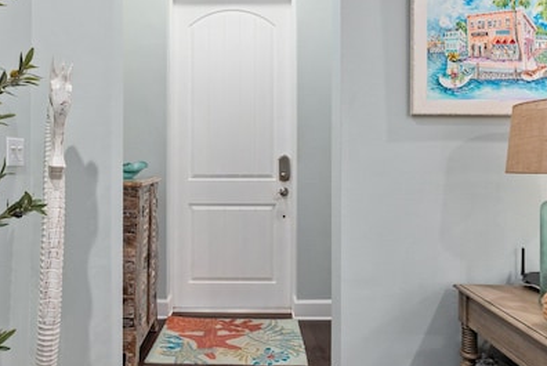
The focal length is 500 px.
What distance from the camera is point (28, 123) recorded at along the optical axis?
6.89 ft

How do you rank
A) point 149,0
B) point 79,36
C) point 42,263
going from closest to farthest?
point 42,263 → point 79,36 → point 149,0

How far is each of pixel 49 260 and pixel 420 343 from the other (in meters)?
1.57

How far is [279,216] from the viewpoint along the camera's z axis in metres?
3.70

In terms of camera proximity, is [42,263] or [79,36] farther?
[79,36]

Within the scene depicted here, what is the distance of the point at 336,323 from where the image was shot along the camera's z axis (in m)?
2.29

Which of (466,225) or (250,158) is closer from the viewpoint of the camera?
(466,225)

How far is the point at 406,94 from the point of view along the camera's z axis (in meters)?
2.20

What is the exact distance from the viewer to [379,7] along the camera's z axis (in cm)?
217

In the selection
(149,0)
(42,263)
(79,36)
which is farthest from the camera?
(149,0)

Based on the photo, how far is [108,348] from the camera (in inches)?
86.2

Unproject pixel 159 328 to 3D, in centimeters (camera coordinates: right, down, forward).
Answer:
(-76, 96, 333)

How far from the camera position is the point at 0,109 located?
74.6 inches

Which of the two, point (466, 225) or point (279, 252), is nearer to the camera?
point (466, 225)

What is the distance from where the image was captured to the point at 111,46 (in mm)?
2139

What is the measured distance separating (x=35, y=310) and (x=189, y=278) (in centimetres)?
158

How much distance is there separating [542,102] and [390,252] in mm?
836

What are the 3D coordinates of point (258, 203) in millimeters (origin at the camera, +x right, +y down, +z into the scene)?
(-111, 148, 3680)

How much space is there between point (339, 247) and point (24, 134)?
144cm

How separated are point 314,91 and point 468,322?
76.3 inches

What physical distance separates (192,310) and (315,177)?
132 cm

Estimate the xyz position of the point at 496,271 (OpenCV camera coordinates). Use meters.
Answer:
(0.95, 0.38, 2.25)

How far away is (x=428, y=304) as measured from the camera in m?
2.24
